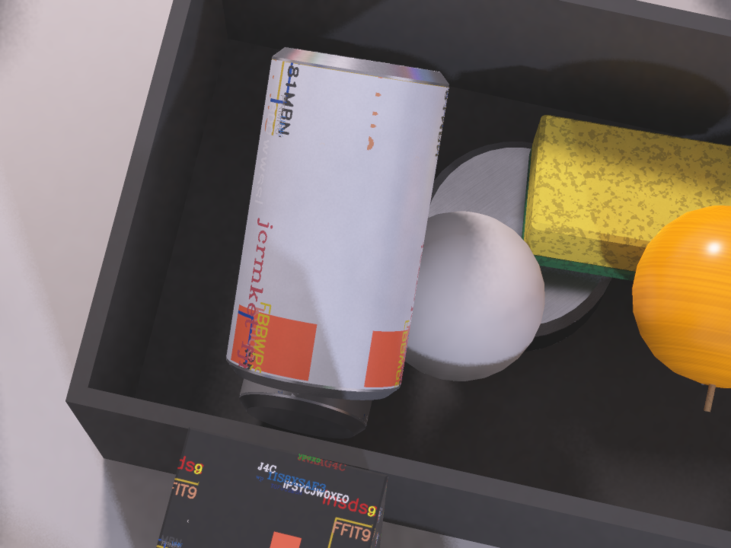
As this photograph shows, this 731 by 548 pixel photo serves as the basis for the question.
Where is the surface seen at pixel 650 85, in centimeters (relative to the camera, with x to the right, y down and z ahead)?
(11.8, -7.8, 84.6)

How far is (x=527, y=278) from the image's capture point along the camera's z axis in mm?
783

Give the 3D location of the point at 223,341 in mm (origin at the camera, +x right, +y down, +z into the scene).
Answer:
(-60, 29, 868)

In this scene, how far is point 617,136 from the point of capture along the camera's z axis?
0.83 metres

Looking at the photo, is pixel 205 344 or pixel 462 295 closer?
pixel 462 295

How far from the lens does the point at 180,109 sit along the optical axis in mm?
816

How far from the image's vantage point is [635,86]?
850mm

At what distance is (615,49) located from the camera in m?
0.82

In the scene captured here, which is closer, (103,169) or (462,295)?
(462,295)

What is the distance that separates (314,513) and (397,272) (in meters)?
0.12

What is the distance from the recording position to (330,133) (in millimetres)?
725

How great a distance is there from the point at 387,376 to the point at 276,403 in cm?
7.9

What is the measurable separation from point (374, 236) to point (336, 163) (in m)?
0.03

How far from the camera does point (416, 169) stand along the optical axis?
2.418ft

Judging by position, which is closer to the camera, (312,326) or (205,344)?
(312,326)

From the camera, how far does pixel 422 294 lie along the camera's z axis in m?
0.78

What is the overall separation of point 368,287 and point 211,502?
118 millimetres
